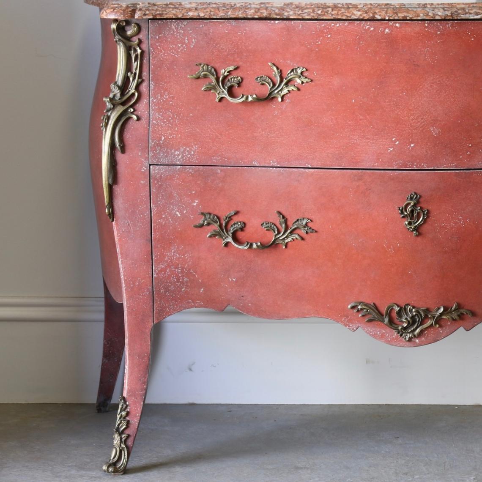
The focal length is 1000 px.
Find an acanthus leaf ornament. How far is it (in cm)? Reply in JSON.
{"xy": [119, 102], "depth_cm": 166.5}
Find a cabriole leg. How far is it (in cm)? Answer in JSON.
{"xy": [130, 396], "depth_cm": 178.7}
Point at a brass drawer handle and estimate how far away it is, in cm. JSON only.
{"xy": [236, 80], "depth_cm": 164.0}
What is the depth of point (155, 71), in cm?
165.9
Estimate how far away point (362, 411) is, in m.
2.121
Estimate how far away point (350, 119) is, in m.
1.638
